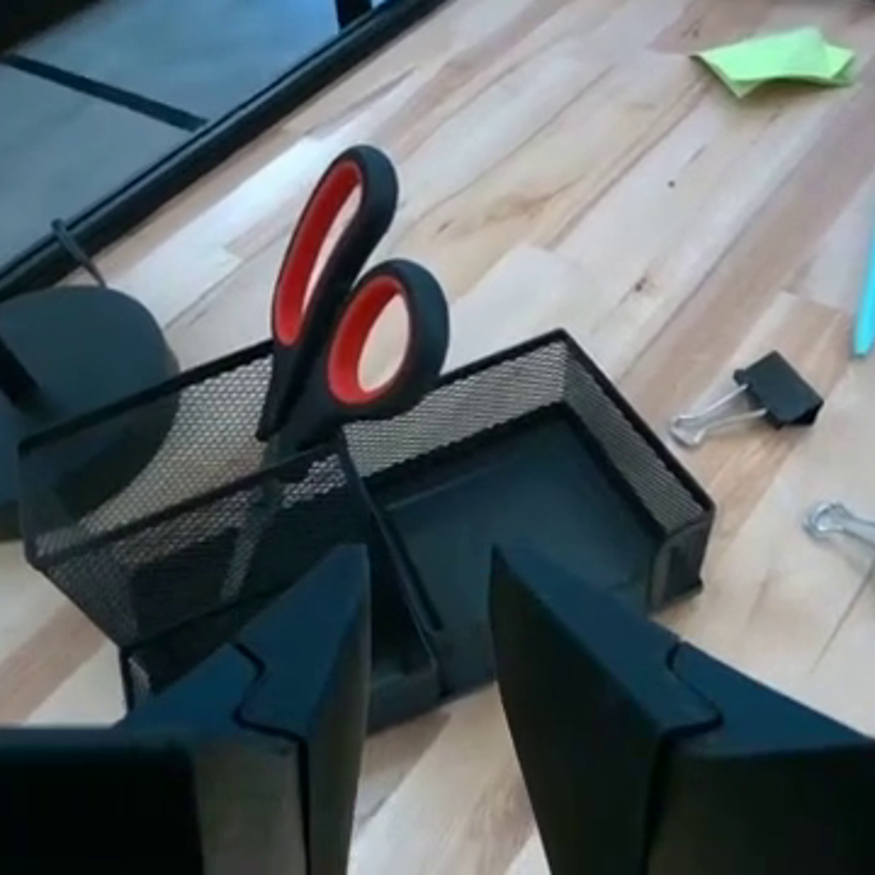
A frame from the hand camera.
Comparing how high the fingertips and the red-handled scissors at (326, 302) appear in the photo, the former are lower.
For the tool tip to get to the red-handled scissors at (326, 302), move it 21 mm to the left, 16 mm up and 131 mm forward.
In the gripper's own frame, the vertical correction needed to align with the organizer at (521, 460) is 67 mm down.
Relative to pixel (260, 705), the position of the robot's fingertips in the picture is higher.
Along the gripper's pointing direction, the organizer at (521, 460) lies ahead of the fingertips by 222 mm.
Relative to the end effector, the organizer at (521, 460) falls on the right.
